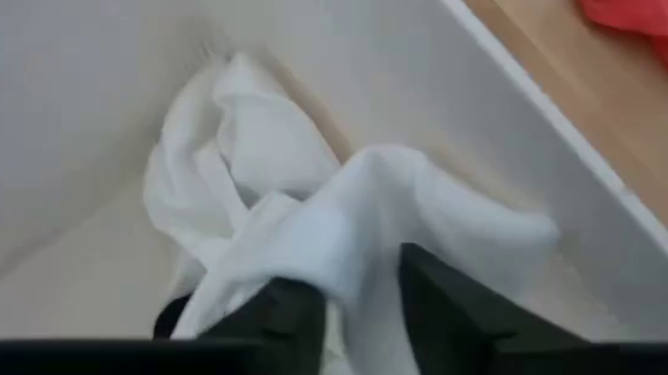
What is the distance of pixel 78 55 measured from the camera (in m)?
0.175

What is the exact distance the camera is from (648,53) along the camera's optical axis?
33.6 centimetres

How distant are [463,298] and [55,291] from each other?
0.921 ft

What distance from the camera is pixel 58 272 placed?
0.839ft

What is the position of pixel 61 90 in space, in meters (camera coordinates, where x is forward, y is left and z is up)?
(0.183, 0.128, 0.046)

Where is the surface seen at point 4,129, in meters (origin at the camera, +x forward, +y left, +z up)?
(0.176, 0.150, 0.026)

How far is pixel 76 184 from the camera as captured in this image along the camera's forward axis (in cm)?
23.4

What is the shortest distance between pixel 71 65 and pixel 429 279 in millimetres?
184

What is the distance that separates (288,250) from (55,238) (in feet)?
0.805

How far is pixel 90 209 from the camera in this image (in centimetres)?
26.0

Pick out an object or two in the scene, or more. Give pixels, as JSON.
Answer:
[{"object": "white garment", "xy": [307, 194]}]

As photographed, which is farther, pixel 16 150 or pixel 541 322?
pixel 16 150

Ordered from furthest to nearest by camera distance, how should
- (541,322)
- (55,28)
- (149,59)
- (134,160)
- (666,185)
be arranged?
(666,185)
(134,160)
(149,59)
(55,28)
(541,322)

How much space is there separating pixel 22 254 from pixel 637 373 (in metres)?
0.310

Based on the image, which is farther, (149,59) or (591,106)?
(591,106)

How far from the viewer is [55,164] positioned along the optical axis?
21.3cm

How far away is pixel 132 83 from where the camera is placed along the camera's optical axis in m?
0.209

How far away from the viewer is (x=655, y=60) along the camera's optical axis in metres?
0.335
